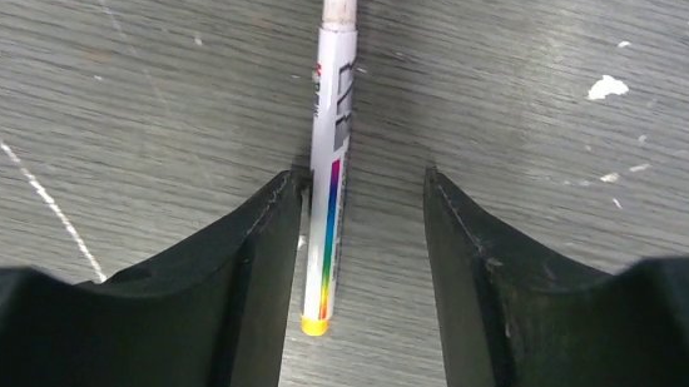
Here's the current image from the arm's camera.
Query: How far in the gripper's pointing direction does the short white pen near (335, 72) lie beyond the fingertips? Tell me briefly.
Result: 1.3 cm along the approach axis.
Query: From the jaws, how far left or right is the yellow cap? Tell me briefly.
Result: My estimate is 1.5 cm left.
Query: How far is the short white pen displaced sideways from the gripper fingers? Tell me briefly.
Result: 0.6 cm left or so.
